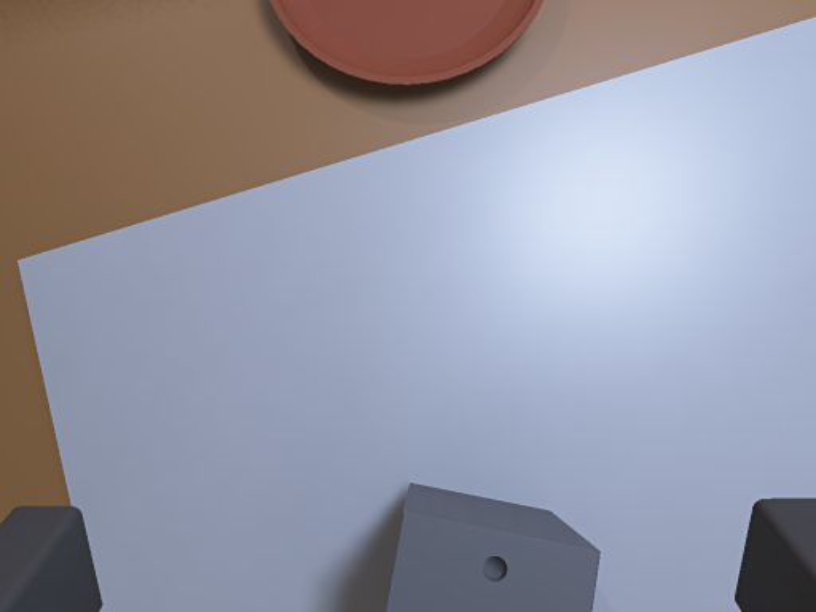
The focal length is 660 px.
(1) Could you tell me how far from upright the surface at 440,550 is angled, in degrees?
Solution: 90
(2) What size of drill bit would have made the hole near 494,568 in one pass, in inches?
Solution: 0.3
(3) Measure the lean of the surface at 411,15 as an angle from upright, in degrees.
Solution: 90
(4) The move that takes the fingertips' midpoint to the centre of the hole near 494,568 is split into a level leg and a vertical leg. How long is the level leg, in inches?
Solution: 1.2
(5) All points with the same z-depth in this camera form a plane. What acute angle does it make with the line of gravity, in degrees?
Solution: 81
